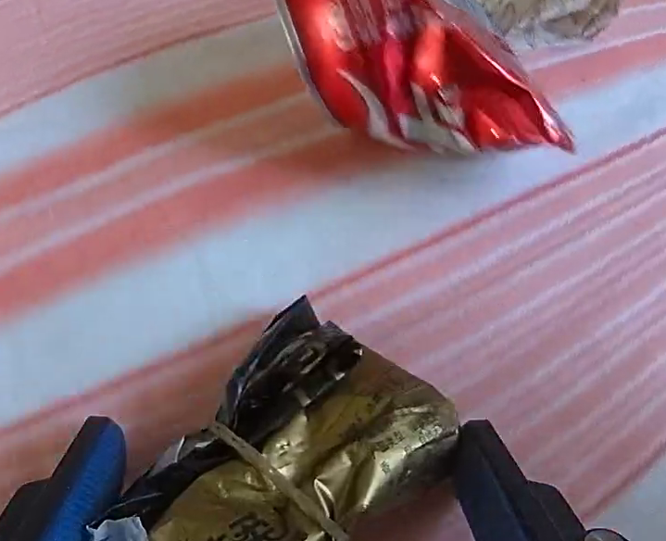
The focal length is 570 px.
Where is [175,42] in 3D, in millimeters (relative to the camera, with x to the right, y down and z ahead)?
(-54, -80, 184)

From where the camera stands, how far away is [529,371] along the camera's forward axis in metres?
0.134

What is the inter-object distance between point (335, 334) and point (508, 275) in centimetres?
6.0

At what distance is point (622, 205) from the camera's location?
0.164m

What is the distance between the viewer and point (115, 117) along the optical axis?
0.165 meters

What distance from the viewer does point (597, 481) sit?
0.395 ft

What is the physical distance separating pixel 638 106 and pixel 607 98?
15 mm

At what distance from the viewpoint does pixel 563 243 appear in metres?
0.154

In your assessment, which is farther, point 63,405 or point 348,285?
point 348,285

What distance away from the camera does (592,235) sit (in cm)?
15.6

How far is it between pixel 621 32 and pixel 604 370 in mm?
164

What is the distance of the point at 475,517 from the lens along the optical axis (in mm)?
100

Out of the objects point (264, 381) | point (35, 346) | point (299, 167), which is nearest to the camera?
point (264, 381)

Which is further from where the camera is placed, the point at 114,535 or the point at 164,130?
the point at 164,130

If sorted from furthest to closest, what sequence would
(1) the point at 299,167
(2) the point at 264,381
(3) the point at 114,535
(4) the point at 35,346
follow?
(1) the point at 299,167 > (4) the point at 35,346 > (2) the point at 264,381 > (3) the point at 114,535

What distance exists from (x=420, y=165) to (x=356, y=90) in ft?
0.126

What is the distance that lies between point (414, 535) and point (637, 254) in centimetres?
10.5

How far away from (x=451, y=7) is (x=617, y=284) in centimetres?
8.9

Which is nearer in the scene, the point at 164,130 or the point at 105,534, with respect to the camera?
the point at 105,534

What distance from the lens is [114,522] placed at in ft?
0.275

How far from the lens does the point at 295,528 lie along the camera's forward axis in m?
0.085

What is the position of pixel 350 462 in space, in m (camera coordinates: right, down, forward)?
(0.003, 0.032, 0.093)

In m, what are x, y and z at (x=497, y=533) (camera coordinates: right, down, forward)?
(0.029, 0.045, 0.089)
